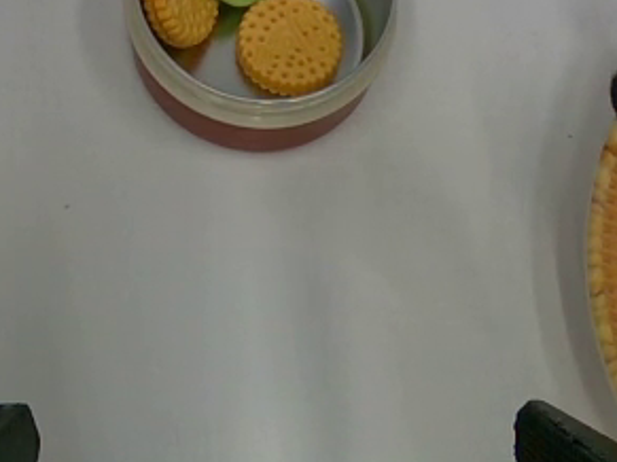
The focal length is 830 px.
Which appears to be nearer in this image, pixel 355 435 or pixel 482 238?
pixel 355 435

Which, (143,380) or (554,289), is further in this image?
(554,289)

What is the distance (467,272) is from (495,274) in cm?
1.3

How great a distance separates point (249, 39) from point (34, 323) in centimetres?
15.8

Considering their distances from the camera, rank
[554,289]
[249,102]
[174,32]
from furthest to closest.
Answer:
[554,289], [174,32], [249,102]

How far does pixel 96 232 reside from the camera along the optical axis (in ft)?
1.196

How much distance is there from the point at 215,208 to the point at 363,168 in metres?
0.072

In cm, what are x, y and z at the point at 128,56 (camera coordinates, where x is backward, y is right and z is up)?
(-39.0, -8.4, 8.1)

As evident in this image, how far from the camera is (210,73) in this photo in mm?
386

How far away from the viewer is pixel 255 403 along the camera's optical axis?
1.159 feet

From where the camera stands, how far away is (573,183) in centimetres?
40.5

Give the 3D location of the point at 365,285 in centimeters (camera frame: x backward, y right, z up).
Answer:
(-37.5, 2.5, -2.5)

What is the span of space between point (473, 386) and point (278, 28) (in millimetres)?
183

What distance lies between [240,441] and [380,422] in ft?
0.203

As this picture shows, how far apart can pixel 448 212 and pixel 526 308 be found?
0.057 m

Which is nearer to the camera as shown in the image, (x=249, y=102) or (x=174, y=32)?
(x=249, y=102)

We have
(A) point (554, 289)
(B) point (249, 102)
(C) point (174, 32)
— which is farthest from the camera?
(A) point (554, 289)

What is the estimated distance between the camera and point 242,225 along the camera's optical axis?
375 millimetres

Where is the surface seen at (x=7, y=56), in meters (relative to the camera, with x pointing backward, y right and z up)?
(-0.382, -0.138, 0.080)

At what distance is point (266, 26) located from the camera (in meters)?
0.382

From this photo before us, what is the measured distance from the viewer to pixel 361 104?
40.0 cm

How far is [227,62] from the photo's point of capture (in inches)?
15.28

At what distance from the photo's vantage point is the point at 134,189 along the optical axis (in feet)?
1.222
